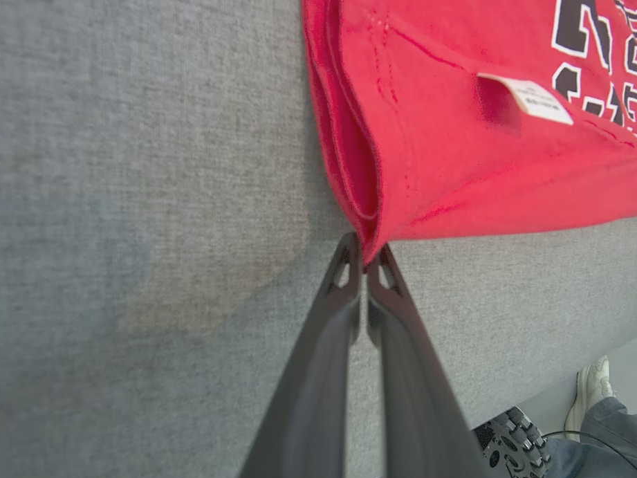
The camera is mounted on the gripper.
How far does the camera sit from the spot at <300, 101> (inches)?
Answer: 4.1 inches
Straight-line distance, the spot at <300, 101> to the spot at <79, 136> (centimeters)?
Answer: 5.8 centimeters
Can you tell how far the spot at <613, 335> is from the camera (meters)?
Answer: 0.266 meters
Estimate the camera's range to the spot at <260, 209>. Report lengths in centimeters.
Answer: 10.1 centimeters
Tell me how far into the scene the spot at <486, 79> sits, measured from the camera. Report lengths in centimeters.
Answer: 13.0 centimeters
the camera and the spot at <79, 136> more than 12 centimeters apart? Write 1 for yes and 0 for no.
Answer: 0
